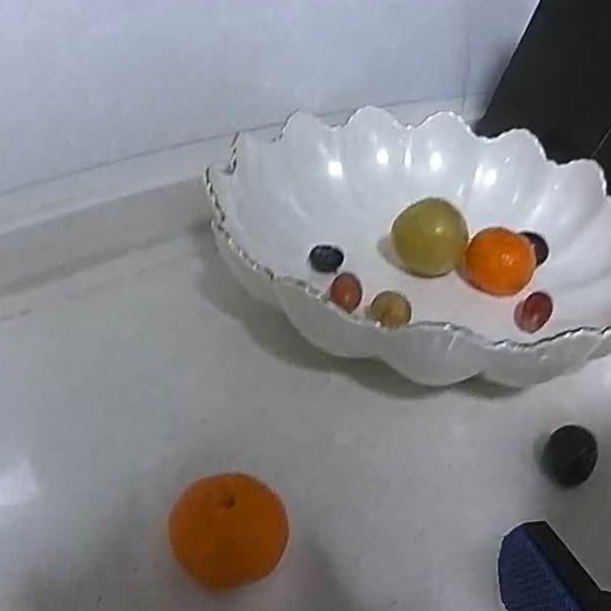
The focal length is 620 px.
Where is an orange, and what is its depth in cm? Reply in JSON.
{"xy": [227, 529], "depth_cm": 21.8}
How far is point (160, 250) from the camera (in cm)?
42.9
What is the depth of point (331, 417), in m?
0.305
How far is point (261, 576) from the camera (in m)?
0.225
